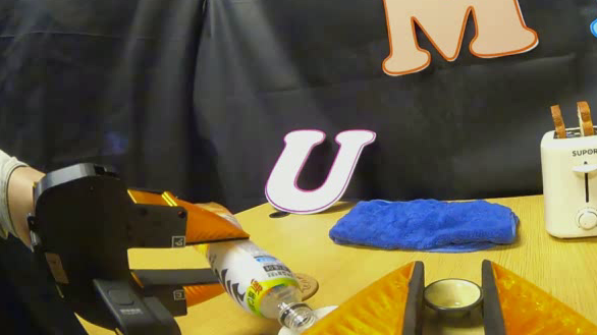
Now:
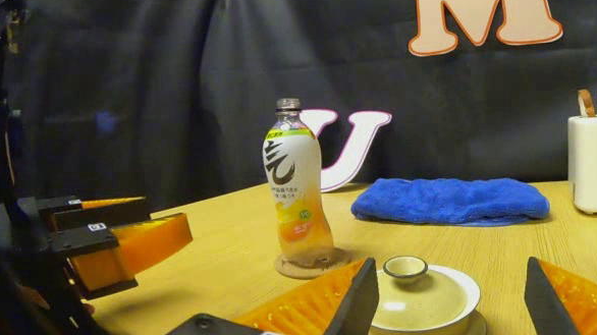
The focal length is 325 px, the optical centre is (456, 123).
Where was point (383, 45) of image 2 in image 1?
[360, 65]
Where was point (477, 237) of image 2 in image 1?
[441, 264]
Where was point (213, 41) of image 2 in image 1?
[204, 68]
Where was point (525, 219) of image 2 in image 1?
[490, 245]
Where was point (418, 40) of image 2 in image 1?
[391, 59]
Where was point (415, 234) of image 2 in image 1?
[385, 260]
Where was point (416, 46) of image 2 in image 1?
[389, 65]
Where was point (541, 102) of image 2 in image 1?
[521, 114]
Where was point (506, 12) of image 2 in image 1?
[478, 24]
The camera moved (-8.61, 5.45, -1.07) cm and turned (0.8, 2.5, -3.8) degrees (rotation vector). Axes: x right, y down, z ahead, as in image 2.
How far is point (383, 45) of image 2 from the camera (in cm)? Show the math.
Same point in image 1: (360, 65)
Lens distortion: too large to triangulate
Depth ≈ 84.0 cm
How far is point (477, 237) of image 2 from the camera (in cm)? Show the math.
Same point in image 1: (441, 264)
Lens distortion: too large to triangulate
Depth ≈ 43.3 cm
